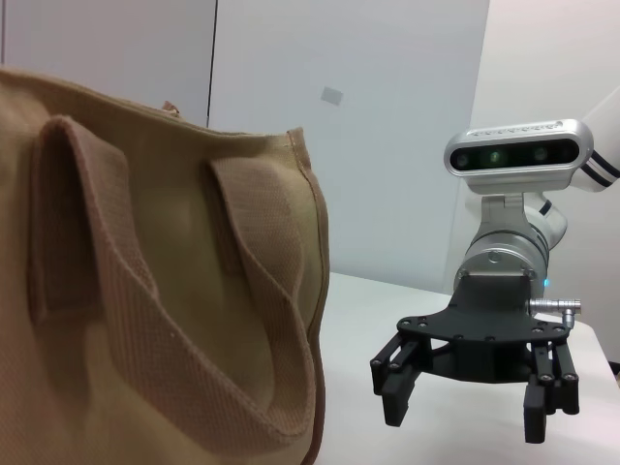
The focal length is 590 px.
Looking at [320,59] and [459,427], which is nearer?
[459,427]

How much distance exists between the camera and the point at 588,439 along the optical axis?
459mm

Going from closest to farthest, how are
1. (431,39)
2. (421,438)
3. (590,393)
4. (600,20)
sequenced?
(421,438) < (590,393) < (431,39) < (600,20)

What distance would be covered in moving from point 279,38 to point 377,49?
5.87 inches

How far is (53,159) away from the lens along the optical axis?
0.184 m

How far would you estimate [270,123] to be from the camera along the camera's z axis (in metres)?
0.908

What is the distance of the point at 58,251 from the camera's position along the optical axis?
0.190 metres

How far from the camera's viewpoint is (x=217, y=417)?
8.47 inches

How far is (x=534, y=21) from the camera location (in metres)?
1.632

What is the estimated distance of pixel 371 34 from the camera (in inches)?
32.76

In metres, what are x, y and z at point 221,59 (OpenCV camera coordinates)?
(-0.127, -0.271, 0.914)

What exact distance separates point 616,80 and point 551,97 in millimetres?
164

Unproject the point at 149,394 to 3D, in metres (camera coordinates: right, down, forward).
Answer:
(-0.053, 0.055, 0.205)

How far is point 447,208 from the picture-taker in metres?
0.845

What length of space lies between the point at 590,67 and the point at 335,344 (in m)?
1.382

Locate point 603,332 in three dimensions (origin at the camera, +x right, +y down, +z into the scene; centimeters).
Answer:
(89.1, 29.1, 177.5)

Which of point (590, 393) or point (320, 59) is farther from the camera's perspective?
point (320, 59)

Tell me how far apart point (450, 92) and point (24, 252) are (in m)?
0.727

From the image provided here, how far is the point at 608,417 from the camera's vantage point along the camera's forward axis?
0.502 meters

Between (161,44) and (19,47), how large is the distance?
0.239 meters

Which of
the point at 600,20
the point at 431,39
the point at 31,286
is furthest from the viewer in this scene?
the point at 600,20

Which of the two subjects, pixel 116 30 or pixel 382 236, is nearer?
pixel 116 30

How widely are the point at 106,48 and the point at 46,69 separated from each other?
0.096 m
